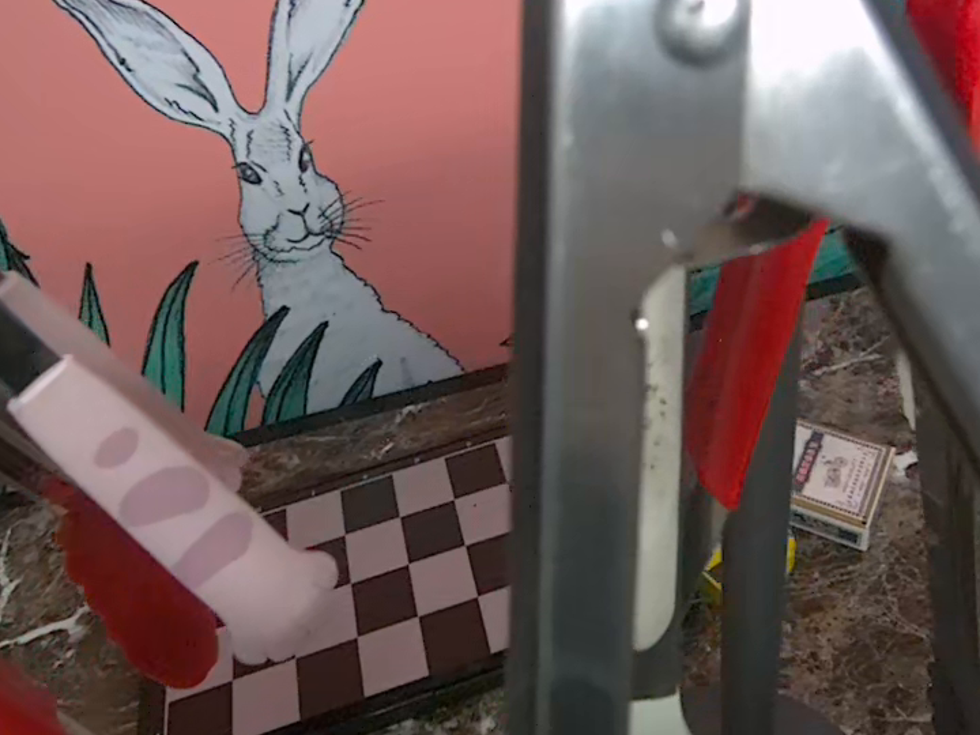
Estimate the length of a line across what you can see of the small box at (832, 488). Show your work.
Real size: about 6.1 cm
Edge pixels: (819, 535), (848, 436)
Size in the image = sqrt((848 - 819)^2 + (535 - 436)^2) = 103 px
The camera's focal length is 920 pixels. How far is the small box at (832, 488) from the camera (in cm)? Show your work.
Depth = focal length * real size / size in the image = 920 * 6.1 / 103 = 54.5 cm
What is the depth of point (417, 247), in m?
0.619
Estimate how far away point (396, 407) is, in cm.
65.6
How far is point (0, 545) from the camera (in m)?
0.580
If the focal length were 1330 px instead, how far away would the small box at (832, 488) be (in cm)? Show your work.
Depth = focal length * real size / size in the image = 1330 * 6.1 / 103 = 78.8 cm
